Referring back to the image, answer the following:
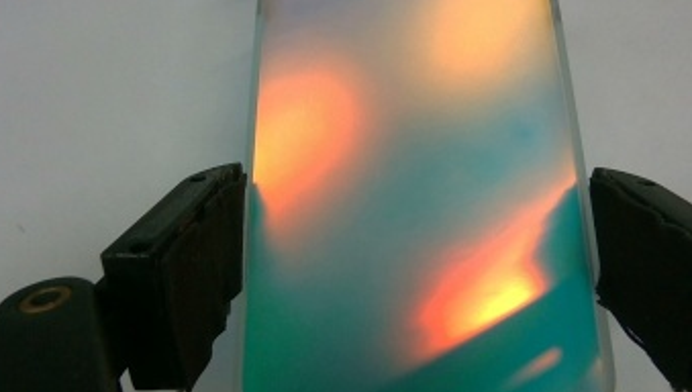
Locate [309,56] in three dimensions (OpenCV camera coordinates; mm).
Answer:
(-7, -29, 90)

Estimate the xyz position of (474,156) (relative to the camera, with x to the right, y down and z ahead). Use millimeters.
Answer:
(24, -8, 82)

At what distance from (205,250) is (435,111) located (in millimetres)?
49

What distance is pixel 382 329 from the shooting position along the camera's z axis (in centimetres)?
7.8

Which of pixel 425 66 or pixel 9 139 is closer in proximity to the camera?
pixel 425 66

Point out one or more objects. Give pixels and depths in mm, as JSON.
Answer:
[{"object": "case", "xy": [421, 188], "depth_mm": 81}]

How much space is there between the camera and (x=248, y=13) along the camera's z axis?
167mm

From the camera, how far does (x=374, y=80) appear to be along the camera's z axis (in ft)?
0.284

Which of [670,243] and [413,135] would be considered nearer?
[670,243]

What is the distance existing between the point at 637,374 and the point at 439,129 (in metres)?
0.100

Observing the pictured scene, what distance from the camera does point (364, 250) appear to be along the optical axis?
0.081 m

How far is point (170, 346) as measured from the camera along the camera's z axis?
68 mm

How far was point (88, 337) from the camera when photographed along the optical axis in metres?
0.057

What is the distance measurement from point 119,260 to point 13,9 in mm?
162

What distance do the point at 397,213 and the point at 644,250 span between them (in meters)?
0.041

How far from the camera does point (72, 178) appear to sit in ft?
0.486

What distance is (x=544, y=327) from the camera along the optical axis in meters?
0.076

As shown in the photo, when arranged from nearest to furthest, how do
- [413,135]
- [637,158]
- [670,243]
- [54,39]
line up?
1. [670,243]
2. [413,135]
3. [637,158]
4. [54,39]
